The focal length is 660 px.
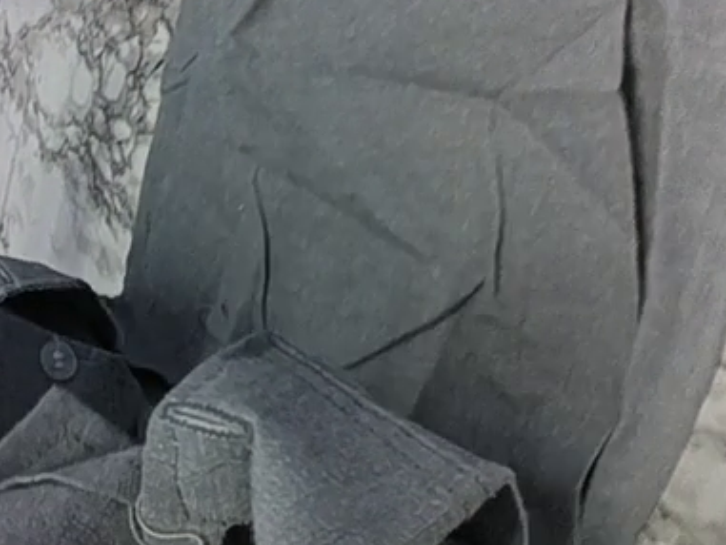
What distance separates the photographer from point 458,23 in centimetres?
17.7

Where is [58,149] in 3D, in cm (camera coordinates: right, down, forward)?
(-18.6, -7.4, 36.6)

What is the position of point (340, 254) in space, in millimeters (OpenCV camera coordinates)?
(-7, -6, 205)

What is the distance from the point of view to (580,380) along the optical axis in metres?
0.155

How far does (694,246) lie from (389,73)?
0.104 m

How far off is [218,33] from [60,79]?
0.178 m

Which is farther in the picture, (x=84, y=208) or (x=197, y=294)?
(x=84, y=208)

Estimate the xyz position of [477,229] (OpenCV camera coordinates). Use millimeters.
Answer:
(31, -11, 174)

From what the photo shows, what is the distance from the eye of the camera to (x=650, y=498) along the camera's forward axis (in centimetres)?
14.3

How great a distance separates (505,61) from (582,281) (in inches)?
2.42

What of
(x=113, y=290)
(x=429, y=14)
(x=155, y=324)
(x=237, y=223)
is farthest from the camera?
(x=113, y=290)

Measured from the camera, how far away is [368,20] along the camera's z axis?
0.200 metres

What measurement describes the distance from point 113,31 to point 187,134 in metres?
0.116

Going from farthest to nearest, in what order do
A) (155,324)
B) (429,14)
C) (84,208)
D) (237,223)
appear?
1. (84,208)
2. (155,324)
3. (237,223)
4. (429,14)

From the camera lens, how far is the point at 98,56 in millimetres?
338

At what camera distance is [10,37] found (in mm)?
455

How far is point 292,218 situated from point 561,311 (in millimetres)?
100

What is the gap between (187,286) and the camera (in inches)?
10.28

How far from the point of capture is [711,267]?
0.138 meters

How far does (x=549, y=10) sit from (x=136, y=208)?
0.700 feet

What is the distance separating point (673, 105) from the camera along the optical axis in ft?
0.473

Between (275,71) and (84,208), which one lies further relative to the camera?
(84,208)

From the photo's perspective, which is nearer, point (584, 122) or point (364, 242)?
point (584, 122)
